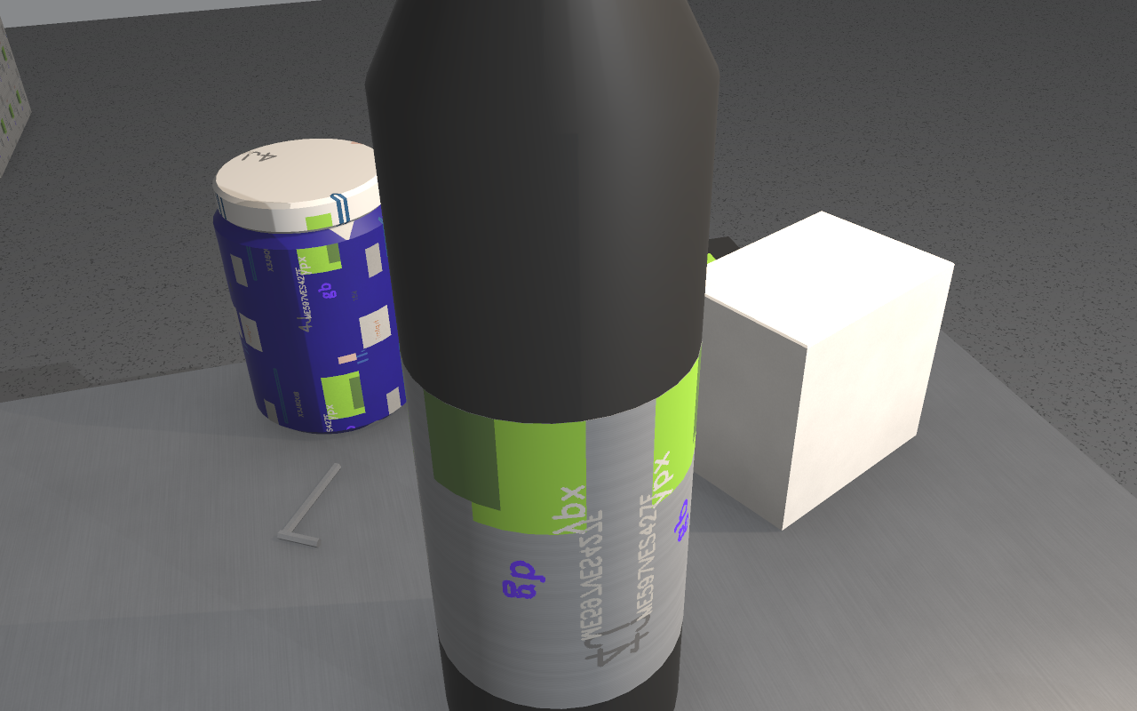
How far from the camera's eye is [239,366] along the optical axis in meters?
0.557

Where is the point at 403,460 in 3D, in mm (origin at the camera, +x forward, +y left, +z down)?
(485, 81, 52)

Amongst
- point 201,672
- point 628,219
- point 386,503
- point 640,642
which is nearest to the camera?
point 628,219

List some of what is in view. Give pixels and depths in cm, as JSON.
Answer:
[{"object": "hex key", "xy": [304, 509], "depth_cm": 45.2}]

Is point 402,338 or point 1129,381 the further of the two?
point 1129,381

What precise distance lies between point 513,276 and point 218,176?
0.918 feet

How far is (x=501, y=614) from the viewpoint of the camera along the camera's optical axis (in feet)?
0.976

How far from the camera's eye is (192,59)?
3747mm

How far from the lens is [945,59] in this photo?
3590 mm

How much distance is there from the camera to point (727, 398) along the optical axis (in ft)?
1.425

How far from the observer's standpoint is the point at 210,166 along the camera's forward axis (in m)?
2.876

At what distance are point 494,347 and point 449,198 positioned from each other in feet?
0.130

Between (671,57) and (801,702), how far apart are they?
0.250 metres

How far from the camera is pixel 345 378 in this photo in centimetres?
48.1

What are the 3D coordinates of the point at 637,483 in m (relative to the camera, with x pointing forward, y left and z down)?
(0.274, -0.019, 0.035)

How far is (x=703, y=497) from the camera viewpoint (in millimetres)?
459

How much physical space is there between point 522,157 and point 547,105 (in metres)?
0.012

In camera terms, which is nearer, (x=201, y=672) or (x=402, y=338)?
(x=402, y=338)
